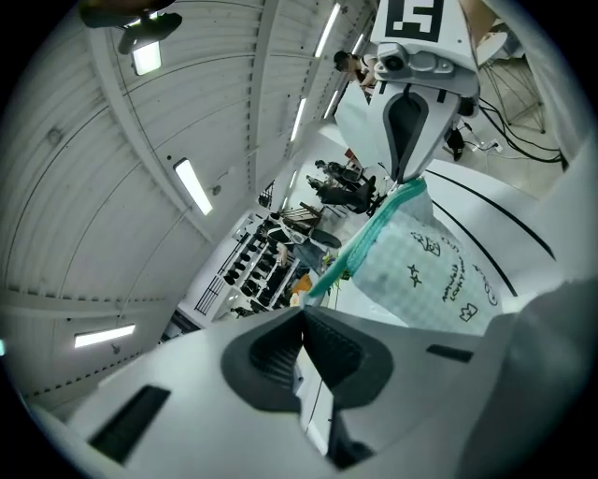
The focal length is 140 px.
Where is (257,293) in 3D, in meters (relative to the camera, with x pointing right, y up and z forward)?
(-0.834, -1.084, 2.647)

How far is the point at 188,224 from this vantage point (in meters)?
2.149

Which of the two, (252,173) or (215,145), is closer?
(215,145)

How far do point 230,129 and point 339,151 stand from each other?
374.1 cm

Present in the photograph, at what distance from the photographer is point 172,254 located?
2050 millimetres

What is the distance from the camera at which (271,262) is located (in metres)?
2.876

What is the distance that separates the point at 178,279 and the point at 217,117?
3225mm

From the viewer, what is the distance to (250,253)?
2843mm

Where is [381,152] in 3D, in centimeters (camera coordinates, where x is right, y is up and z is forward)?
(9.4, 9.9, 13.4)

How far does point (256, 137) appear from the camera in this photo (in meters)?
2.299

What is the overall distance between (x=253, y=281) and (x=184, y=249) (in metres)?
1.536

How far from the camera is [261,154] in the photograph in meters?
3.044

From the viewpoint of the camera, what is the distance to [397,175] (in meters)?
0.132

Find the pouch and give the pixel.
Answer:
[420,271]

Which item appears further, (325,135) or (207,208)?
(325,135)

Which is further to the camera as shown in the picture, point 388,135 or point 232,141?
point 232,141

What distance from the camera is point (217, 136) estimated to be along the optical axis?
163.6cm

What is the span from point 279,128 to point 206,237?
10.041 feet
